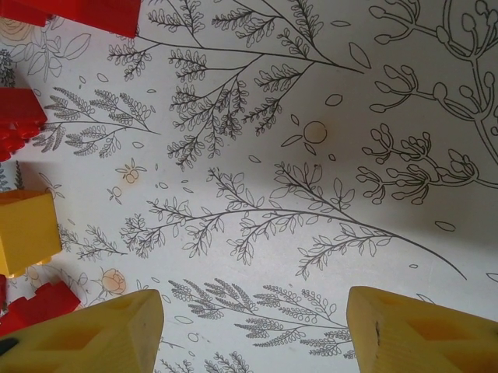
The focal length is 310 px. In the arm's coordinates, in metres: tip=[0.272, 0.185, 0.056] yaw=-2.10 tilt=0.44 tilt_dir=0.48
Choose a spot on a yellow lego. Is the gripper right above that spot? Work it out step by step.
Yellow lego: at (28, 229)
Going straight down, the gripper lands at: (291, 246)
Error right in the image ≈ -0.145 m
Error up in the image ≈ -0.003 m
Image right, in the arm's axes = (cos(yaw), sin(yaw)) = (cos(-2.10), sin(-2.10)) = (-0.505, -0.863)
Image up, in the arm's axes = (-sin(yaw), cos(yaw)) = (0.863, -0.505)
Move = error right · image right + error up · image up = -0.145 · (-0.505, -0.863) + (-0.003) · (0.863, -0.505) = (0.071, 0.127) m
Goal = tip + move = (0.272, 0.185) + (0.071, 0.127) = (0.343, 0.312) m
Distance to move = √(0.071² + 0.127²) = 0.145 m
Lined up (within 0.02 m)? 0.145 ≥ 0.02, so no
